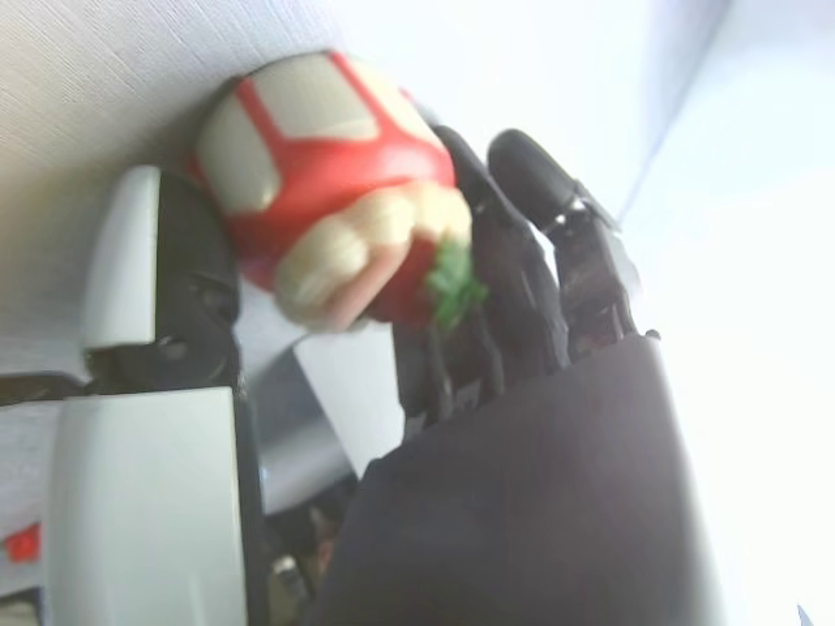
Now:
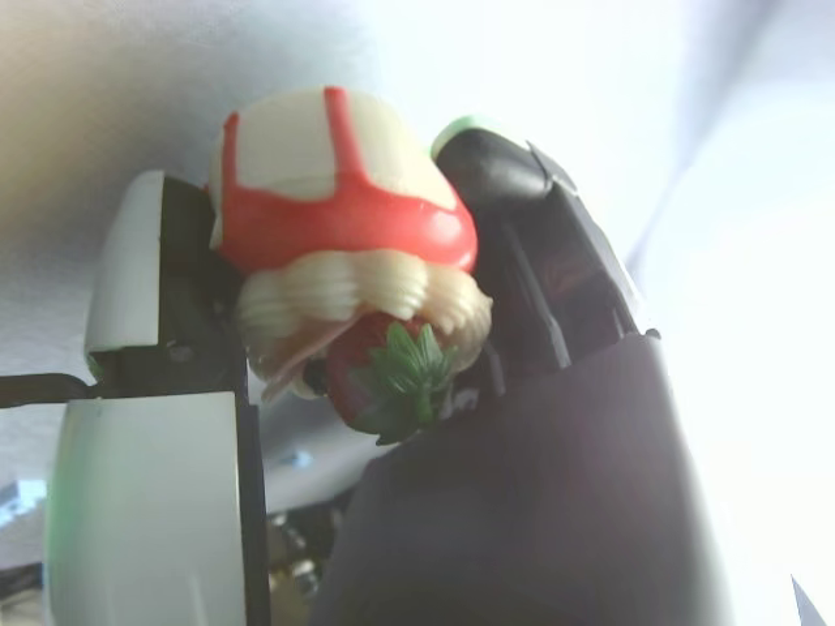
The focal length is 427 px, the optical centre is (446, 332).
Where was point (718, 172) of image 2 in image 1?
[714, 171]
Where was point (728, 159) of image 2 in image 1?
[726, 157]
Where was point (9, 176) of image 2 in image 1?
out of view
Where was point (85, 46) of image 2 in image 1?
out of view
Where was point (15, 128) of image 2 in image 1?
out of view
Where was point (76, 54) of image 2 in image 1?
out of view
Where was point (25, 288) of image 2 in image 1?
out of view
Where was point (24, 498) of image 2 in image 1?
out of view
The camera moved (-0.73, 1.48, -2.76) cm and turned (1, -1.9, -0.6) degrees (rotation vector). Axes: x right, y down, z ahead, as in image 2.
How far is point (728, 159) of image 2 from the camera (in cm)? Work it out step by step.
In image 1: (726, 157)
Lens distortion: small
With the camera's turn undone = (726, 157) rotated by (-1, 1.9, 0.6) degrees = (746, 165)
Parallax in x = 746 - 728 = 18 px
Pixels from centre = 746 - 446 = 300 px
Depth = (focal length * move right - pixels from centre * move ahead) / parallax = (427 * (-0.73) - 300 * (-2.76)) / 18 = (-311.71 - (-828)) / 18 = 516.29 / 18 = 28.7 cm
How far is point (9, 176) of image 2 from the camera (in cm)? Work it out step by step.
In image 1: out of view, so can't triangulate
Estimated depth ~ 10.3 cm
